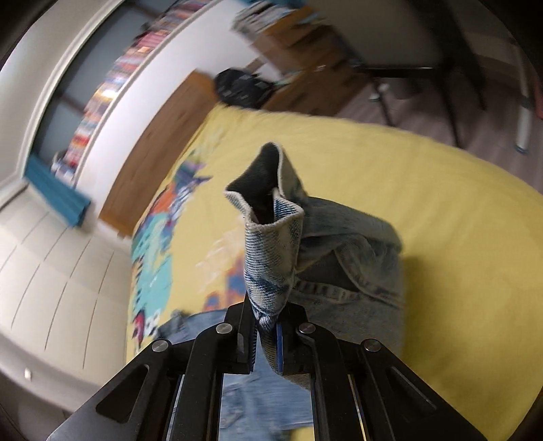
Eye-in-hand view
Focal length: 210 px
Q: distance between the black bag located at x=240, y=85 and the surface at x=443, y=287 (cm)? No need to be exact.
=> Roughly 155 cm.
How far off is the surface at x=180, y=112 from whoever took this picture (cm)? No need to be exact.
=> Depth: 135 cm.
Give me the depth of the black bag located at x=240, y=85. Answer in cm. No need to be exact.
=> 120 cm, roughly.
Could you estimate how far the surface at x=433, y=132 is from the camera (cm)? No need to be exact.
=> About 76 cm.
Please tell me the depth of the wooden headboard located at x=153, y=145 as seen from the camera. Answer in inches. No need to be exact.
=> The wooden headboard located at x=153, y=145 sits about 56 in away.
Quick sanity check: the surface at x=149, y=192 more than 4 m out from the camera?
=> no
